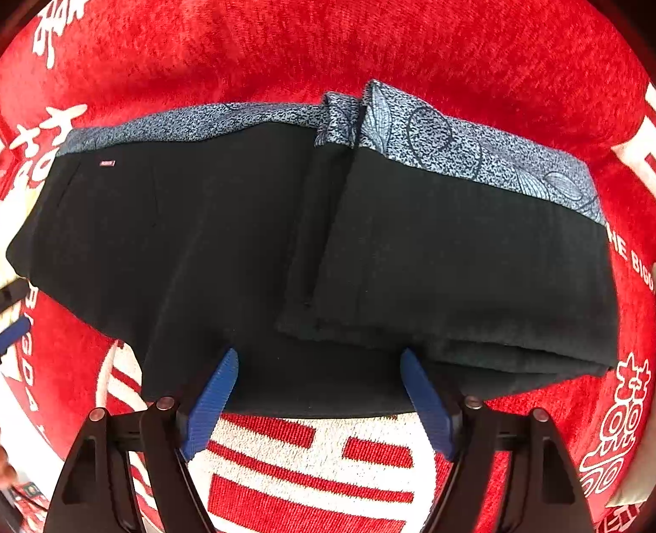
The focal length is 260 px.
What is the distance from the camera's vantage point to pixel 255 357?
0.120m

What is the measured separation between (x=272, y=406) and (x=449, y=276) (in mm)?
103

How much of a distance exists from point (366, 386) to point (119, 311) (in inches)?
6.84

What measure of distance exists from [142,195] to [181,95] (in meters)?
0.163

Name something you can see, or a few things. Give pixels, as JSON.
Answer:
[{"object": "red blanket", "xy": [367, 44]}, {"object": "small red label", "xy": [107, 164]}, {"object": "blue patterned band", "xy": [474, 150]}]

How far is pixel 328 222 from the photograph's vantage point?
125mm

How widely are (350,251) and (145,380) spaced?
5.46 inches

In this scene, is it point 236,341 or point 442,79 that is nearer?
point 236,341

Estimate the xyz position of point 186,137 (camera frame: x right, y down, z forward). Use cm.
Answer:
(-11.8, -11.2, 17.8)

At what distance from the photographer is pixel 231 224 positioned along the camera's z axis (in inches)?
5.80

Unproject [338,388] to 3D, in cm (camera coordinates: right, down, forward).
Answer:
(0.5, 5.6, 11.1)

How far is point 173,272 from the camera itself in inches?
5.64

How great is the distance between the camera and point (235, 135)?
0.556ft

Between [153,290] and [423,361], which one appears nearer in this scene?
[423,361]

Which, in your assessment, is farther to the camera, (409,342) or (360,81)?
(360,81)

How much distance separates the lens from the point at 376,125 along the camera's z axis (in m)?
0.123

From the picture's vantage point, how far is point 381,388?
4.30 inches

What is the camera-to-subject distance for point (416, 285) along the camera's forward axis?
0.364 ft
